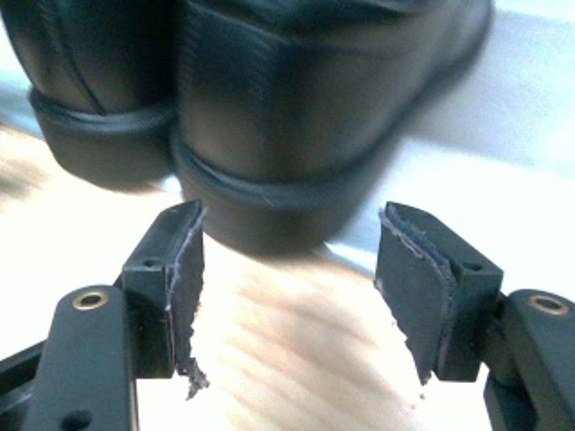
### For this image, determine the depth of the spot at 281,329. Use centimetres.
15.4

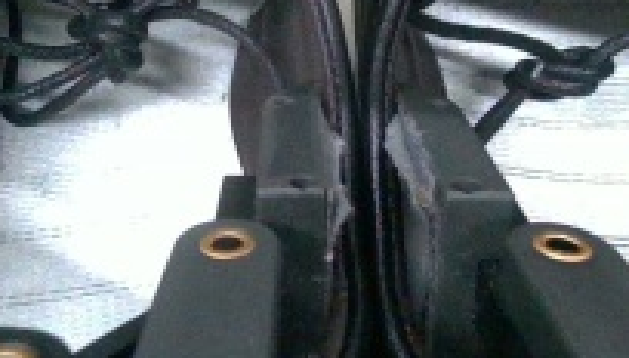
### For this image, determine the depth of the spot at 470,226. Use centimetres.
7.8

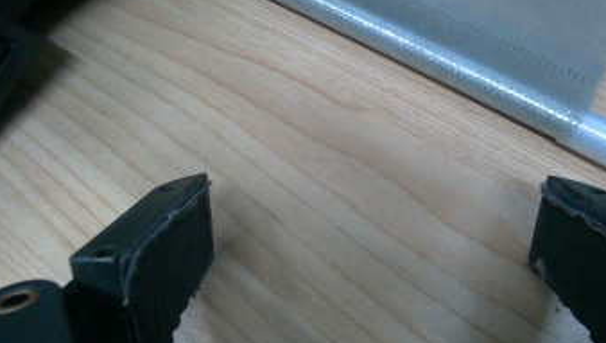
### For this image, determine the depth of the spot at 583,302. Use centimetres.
7.1

